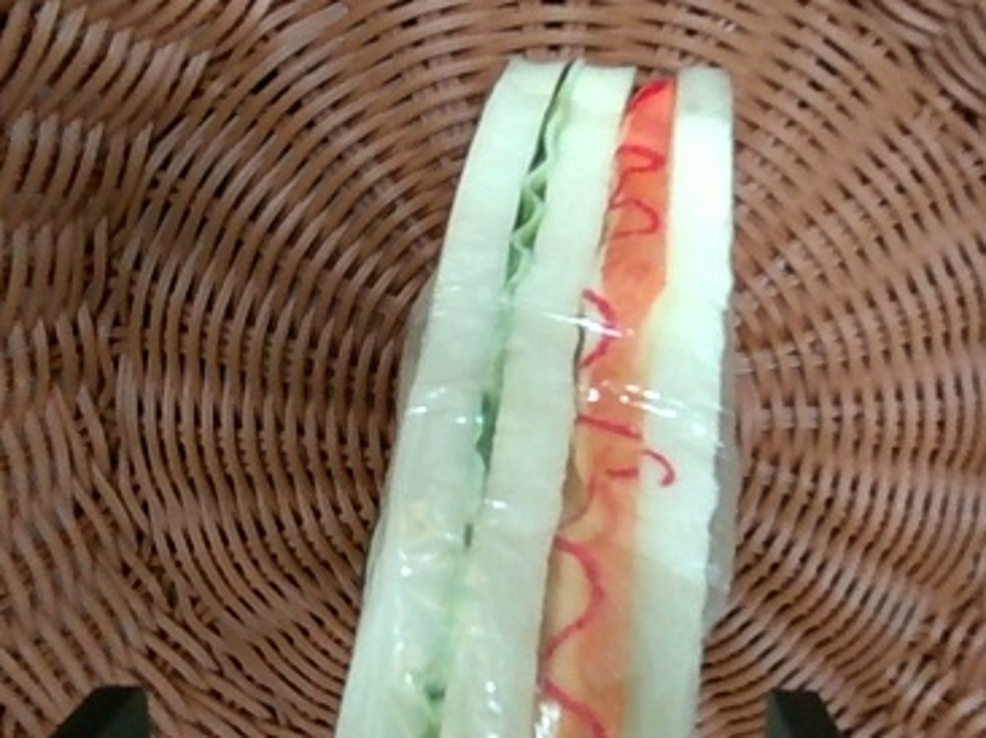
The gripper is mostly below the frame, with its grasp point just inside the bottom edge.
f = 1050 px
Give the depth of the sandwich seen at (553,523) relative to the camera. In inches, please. 6.3
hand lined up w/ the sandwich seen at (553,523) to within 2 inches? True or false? true
